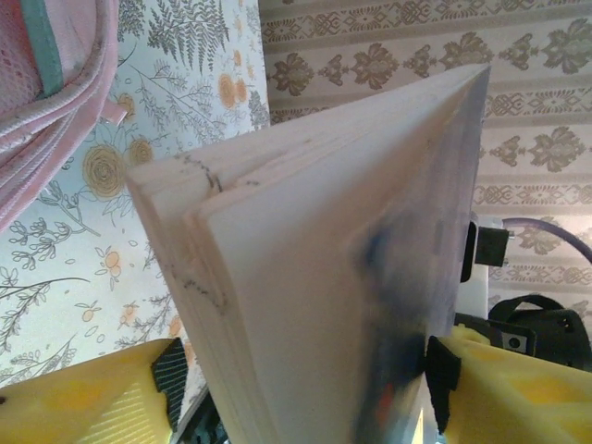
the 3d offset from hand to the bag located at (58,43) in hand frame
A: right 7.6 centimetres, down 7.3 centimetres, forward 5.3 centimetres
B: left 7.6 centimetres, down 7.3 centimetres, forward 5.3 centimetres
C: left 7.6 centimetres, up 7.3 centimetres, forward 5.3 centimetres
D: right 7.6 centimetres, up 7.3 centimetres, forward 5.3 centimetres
C: left 7.6 centimetres, up 7.3 centimetres, forward 5.3 centimetres
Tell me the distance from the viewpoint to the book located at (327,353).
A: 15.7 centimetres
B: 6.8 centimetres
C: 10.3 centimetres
B: 6.8 centimetres
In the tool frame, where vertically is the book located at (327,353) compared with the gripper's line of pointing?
up 2.0 centimetres
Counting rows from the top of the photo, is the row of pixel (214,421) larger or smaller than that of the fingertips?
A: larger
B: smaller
A: larger
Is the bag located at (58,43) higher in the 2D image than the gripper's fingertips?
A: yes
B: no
A: yes
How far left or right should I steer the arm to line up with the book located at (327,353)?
right 0.4 centimetres
